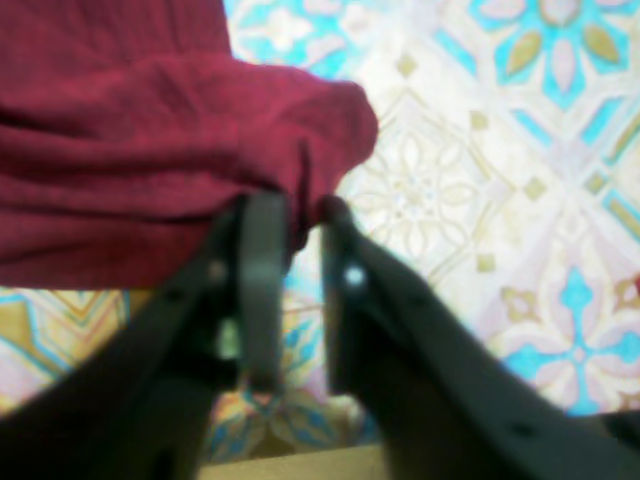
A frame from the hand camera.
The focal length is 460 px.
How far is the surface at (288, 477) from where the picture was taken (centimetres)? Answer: Roughly 17.2 cm
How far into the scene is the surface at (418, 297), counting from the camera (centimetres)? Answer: Roughly 8.1 cm
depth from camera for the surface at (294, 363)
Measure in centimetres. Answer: Roughly 17.2 cm
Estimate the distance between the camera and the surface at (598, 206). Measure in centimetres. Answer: Roughly 18.4 cm
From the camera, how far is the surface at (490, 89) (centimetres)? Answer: Roughly 17.6 cm
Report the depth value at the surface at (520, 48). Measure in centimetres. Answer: Roughly 17.7 cm
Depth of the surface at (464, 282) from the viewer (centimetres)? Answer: Roughly 17.9 cm
